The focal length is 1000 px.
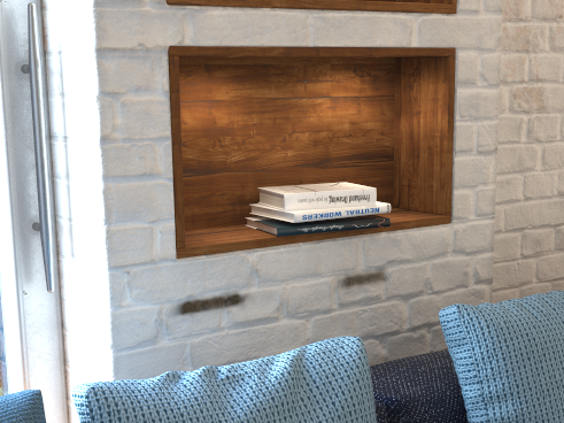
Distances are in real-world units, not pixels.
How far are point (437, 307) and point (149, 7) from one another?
3.01 ft

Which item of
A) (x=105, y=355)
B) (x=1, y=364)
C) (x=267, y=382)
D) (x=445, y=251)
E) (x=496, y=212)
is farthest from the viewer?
(x=496, y=212)

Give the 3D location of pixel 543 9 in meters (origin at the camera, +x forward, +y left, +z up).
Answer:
(2.54, -0.65, 0.50)

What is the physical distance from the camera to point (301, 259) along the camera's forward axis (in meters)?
1.97

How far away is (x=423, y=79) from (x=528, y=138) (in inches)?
19.1

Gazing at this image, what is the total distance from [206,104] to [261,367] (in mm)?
642

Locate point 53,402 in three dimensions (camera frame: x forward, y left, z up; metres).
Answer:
(1.92, 0.44, -0.37)

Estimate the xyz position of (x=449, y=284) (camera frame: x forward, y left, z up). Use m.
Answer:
(2.21, -0.37, -0.16)

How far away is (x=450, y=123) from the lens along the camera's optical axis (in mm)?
2161

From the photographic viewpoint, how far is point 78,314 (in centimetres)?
185

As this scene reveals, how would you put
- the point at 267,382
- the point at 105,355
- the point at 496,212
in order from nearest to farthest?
the point at 267,382 → the point at 105,355 → the point at 496,212

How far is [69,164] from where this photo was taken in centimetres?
181

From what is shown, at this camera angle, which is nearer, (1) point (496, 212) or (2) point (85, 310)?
(2) point (85, 310)

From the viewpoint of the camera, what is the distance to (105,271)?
1.74 m

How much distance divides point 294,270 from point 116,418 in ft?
2.17

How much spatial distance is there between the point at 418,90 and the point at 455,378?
26.1 inches

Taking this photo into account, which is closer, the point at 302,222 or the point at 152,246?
the point at 152,246

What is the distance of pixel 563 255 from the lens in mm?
2690

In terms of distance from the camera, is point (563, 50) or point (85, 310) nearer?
point (85, 310)

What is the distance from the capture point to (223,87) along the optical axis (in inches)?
80.0

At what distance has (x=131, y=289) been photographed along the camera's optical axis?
5.78 feet

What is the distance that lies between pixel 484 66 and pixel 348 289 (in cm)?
58

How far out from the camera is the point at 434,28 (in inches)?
82.8
